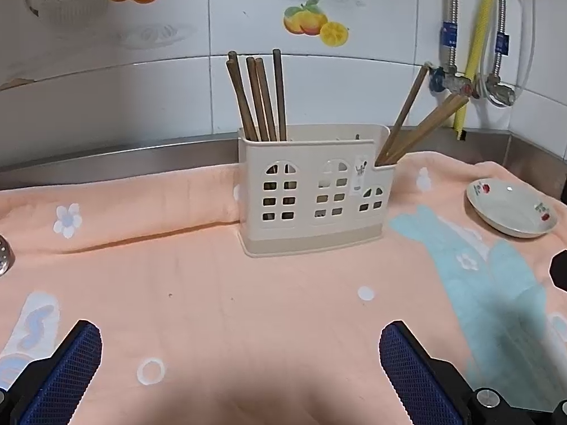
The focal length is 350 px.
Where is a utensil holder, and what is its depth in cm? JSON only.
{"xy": [313, 191], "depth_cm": 38.0}
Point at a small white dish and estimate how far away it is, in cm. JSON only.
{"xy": [513, 209], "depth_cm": 48.7}
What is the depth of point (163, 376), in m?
0.270
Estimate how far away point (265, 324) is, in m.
0.323
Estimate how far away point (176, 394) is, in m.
0.255
